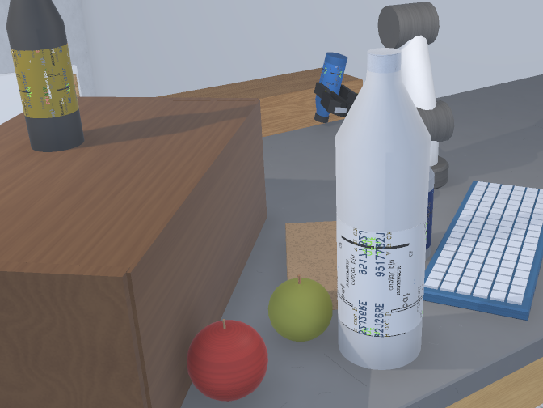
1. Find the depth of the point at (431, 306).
~0.777 m
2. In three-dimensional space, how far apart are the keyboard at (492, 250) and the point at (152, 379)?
~0.486 m
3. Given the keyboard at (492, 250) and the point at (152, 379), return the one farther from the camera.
the keyboard at (492, 250)
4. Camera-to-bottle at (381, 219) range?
~0.610 m
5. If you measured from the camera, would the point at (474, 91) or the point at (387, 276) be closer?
the point at (387, 276)
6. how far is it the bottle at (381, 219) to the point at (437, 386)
~0.178 m
